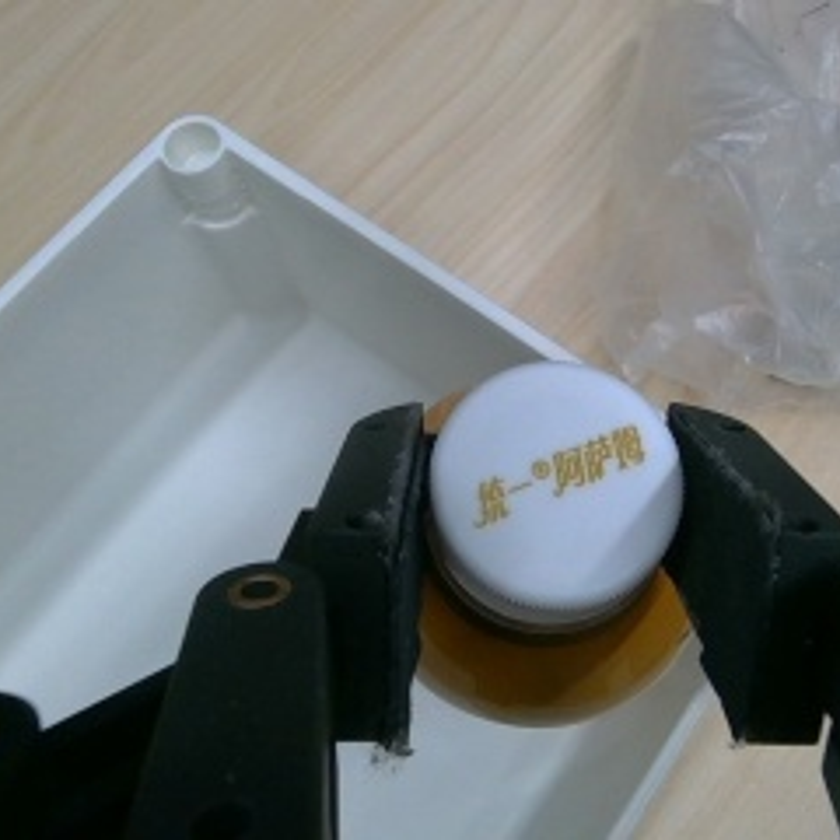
Prompt: Cropping slivers off the image's lower edge, which object is lost sooner, the white cap @ (x=579, y=425) or the bottle @ (x=554, y=628)?
Response: the bottle

Prompt: Sliding the white tray @ (x=89, y=463) straight sideways out of the frame, which way is the shorter trip, left or right?
Response: left

